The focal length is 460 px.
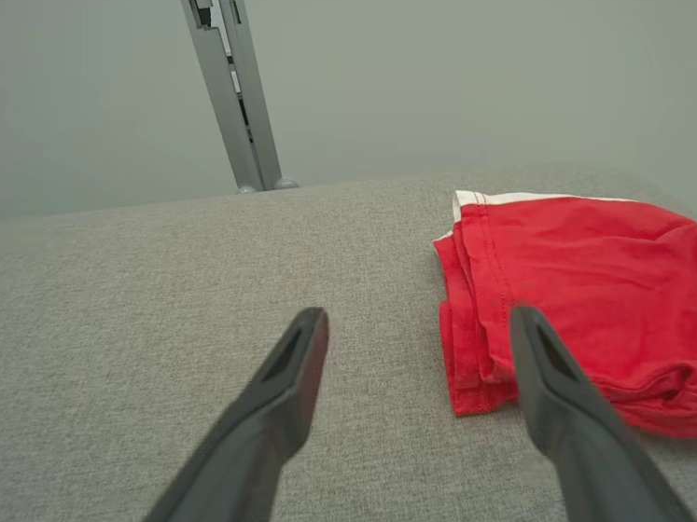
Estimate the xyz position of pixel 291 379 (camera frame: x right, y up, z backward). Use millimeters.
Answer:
(-10, -22, -84)

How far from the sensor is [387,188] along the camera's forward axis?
15.24 inches

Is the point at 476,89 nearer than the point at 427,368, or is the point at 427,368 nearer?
the point at 427,368

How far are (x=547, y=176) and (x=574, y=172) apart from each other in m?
0.029

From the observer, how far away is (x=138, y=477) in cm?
18.8

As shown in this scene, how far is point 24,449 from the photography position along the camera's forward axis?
0.204 m

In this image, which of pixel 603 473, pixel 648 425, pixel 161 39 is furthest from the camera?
pixel 161 39

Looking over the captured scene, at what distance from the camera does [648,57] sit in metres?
0.584

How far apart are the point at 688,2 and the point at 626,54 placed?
93 millimetres

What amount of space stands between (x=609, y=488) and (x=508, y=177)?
1.183 ft

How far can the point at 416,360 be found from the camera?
22.1cm

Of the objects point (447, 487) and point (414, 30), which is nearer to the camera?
point (447, 487)

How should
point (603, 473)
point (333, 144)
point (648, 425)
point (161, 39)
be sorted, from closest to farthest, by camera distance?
point (603, 473)
point (648, 425)
point (161, 39)
point (333, 144)

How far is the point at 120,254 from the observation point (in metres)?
0.327

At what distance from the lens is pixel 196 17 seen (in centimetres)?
55.7

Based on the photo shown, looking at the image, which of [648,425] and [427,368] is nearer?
[648,425]

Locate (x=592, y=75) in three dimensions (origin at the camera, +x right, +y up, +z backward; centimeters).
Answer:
(33.1, 25.3, -59.7)

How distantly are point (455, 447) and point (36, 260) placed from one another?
0.998ft

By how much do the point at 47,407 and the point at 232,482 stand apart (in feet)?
0.649

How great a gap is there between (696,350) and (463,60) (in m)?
0.508

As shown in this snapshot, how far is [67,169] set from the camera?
638 millimetres

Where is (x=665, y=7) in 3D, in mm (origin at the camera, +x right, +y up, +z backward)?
(407, 328, -552)

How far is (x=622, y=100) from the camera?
61.5 cm
